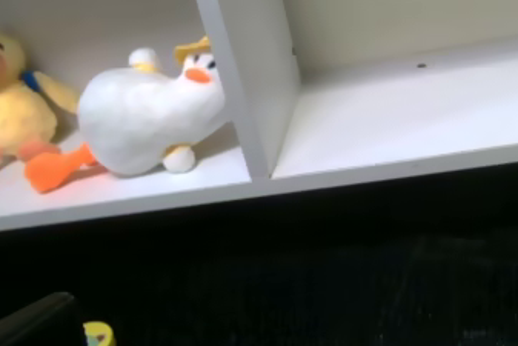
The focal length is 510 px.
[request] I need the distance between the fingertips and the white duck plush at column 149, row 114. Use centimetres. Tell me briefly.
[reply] roughly 26.7 centimetres
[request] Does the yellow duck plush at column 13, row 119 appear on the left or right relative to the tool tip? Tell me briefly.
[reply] Should be left.
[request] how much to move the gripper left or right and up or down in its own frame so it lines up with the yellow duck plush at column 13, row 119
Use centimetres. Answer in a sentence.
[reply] Shift 26.9 centimetres to the left and 10.3 centimetres down.
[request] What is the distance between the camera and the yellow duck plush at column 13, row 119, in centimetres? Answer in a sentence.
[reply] Its depth is about 42.5 centimetres.
